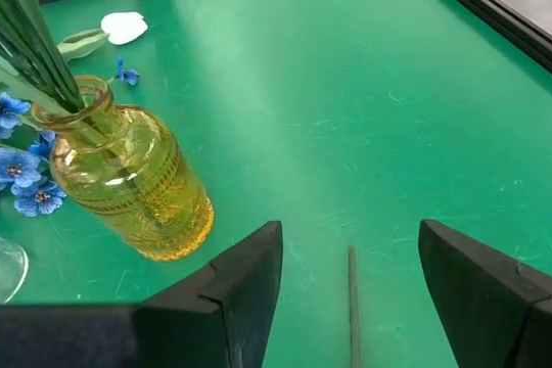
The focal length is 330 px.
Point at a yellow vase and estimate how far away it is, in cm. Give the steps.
Location: (123, 172)
Endpoints: (89, 209), (160, 121)
Apparent span = √((160 - 89)² + (209 - 121)²) = 113 px
Actual span ≈ 6.1 cm
Depth = focal length · actual span / apparent span = 330 · 6.1 / 113 = 17.8 cm
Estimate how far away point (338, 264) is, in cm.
23.2
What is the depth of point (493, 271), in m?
0.069
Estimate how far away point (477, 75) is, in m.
0.333
